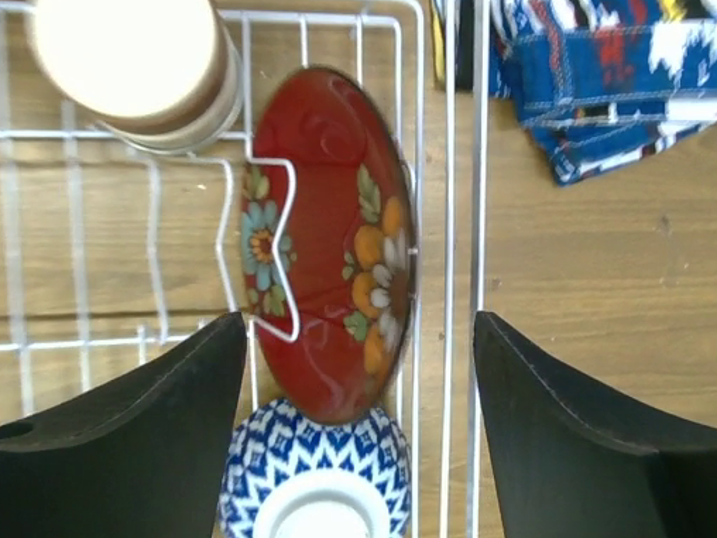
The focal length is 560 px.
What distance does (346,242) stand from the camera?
0.772 feet

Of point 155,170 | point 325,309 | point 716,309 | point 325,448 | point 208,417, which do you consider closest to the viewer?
point 208,417

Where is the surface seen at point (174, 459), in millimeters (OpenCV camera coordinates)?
(-33, 34, 100)

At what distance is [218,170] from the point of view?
317 millimetres

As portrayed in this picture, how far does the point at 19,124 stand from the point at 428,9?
0.772 feet

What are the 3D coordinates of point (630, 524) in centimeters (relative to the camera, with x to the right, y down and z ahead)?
(2.9, 2.7, 5.7)

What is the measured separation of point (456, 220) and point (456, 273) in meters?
0.032

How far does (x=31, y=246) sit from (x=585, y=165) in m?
0.319

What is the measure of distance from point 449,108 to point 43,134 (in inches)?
8.51

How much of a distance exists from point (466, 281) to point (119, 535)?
0.286 meters

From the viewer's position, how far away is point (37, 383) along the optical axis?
322 mm

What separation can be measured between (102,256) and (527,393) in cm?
28.3

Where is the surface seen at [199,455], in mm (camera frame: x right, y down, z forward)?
(-32, 37, 113)

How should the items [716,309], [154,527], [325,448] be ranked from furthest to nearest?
[716,309] → [325,448] → [154,527]

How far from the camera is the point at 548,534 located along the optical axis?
84 millimetres

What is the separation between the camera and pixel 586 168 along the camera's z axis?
0.323m

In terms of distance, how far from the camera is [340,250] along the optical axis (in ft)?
0.782

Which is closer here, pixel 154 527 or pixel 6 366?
pixel 154 527

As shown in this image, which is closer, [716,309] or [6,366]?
[6,366]

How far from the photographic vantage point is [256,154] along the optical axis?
27.4cm

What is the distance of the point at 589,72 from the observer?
29.5 centimetres

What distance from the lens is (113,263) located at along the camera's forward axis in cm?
31.7
